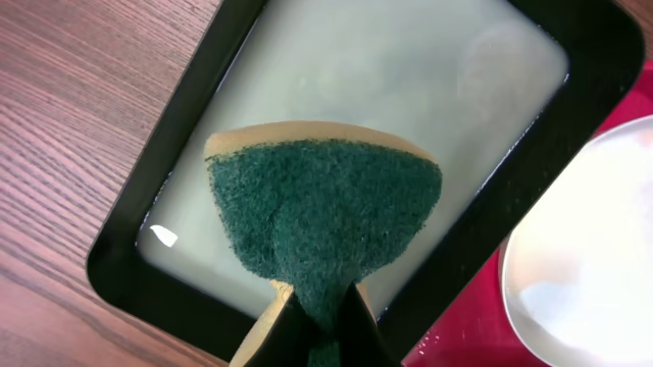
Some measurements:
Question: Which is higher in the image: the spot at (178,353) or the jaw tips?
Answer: The jaw tips are higher in the image.

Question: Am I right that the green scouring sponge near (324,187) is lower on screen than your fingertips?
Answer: No.

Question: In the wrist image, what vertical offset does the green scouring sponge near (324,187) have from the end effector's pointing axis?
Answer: Go 0.039 m up.

